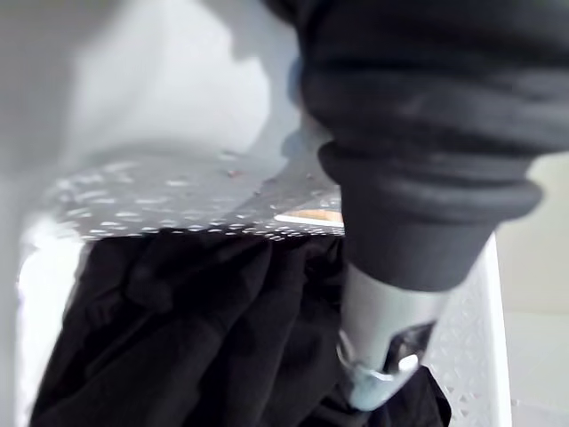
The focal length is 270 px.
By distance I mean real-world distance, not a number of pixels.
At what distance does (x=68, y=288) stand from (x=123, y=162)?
113 millimetres

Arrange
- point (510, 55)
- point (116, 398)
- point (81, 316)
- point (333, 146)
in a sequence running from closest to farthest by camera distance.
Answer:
point (510, 55) < point (333, 146) < point (116, 398) < point (81, 316)

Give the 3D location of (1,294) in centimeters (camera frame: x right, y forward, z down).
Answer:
(-10.1, 9.2, 2.4)

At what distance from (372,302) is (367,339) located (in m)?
0.016

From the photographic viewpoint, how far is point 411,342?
0.273ft

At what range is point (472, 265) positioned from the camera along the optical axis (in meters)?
0.079

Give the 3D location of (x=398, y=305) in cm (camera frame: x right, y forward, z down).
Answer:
(3.1, 7.7, 2.3)

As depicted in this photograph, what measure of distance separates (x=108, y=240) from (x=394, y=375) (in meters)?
0.158

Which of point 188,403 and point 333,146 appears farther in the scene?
point 188,403

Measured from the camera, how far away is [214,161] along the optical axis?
0.066 m

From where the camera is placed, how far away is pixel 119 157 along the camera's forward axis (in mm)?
62

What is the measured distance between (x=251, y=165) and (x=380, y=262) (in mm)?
43

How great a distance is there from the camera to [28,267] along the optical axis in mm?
104

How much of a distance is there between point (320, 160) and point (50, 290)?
0.136 meters

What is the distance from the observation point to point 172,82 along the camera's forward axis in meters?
0.049

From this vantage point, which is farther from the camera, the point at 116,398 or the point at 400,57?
the point at 116,398

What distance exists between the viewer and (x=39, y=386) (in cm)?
11.0

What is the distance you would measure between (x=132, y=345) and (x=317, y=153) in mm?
131

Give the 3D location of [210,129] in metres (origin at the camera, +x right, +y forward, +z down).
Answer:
(-0.017, 0.055, -0.019)

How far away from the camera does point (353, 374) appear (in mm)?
96

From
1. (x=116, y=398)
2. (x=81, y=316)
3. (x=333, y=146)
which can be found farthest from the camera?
(x=81, y=316)

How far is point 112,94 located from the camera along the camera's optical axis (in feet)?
0.166

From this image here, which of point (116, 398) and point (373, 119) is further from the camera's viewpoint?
point (116, 398)
